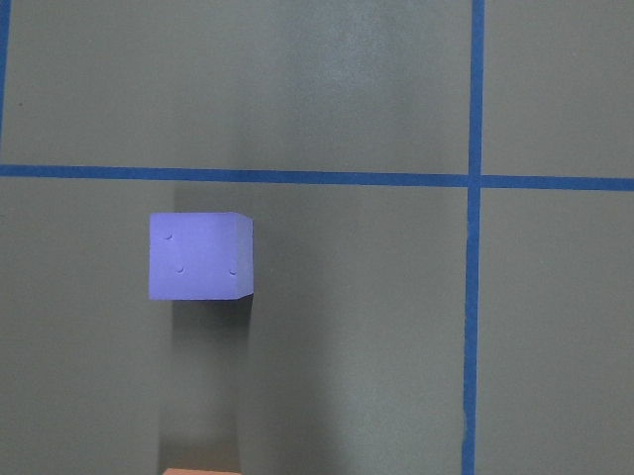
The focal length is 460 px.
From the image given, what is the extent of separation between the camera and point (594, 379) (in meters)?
0.358

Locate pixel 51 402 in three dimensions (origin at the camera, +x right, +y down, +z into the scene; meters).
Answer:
(-0.221, 0.138, 0.378)

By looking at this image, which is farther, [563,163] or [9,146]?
[9,146]

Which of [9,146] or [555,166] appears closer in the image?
[555,166]

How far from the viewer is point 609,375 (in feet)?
1.172

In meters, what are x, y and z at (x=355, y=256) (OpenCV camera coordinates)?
(0.031, 0.017, 0.371)

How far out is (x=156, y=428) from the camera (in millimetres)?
372

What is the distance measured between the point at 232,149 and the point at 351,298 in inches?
6.19

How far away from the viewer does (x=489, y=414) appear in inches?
14.18

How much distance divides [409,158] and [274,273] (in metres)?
0.145

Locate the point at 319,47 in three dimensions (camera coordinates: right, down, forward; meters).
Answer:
(0.002, -0.157, 0.381)

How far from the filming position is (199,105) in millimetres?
384

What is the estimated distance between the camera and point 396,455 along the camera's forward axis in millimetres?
362

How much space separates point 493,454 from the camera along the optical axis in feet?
1.177

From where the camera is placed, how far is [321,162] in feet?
1.234

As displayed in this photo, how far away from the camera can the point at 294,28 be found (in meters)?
0.382

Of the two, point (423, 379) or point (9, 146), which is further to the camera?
point (9, 146)

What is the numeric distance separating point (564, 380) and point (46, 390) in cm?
42.0

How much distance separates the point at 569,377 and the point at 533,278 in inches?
3.23

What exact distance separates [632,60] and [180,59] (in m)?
0.371

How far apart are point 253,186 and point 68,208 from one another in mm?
158
